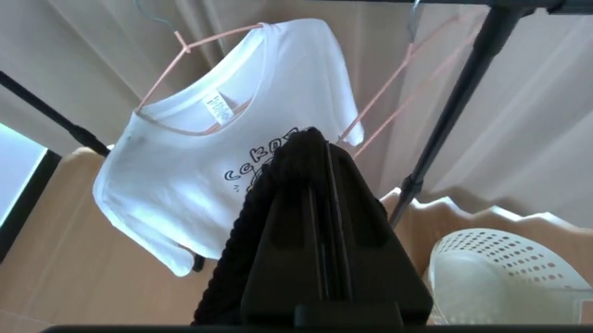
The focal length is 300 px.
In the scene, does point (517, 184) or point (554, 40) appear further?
point (517, 184)

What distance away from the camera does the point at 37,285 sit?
139.7 centimetres

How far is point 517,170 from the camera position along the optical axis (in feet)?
3.033

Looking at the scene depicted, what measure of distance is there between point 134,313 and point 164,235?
41.82 inches

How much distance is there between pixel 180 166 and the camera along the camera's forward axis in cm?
46.0

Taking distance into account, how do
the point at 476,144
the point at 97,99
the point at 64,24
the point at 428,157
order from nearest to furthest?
the point at 428,157 → the point at 64,24 → the point at 476,144 → the point at 97,99

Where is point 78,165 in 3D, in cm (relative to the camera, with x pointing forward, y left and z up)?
(167.0, 121.3, 0.5)

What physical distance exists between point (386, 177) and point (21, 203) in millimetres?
1785

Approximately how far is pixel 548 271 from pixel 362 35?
97.6 centimetres

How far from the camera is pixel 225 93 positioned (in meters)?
0.429

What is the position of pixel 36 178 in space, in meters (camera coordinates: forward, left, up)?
(1.550, 1.346, -0.068)

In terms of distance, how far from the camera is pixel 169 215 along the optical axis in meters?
0.485

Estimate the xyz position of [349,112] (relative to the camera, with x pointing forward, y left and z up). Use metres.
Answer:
(0.627, -0.113, 0.112)

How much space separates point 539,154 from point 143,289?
157.0cm

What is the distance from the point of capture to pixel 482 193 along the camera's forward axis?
1.122 m

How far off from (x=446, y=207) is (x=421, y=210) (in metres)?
0.105

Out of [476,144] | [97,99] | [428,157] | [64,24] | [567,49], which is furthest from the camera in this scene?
[97,99]

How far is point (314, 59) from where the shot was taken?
19.41 inches

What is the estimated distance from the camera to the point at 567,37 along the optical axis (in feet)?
1.647

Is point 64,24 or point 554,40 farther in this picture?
point 64,24

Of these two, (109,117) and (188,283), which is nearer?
(109,117)

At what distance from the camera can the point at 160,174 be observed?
0.439 m

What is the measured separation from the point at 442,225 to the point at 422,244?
13.1 centimetres
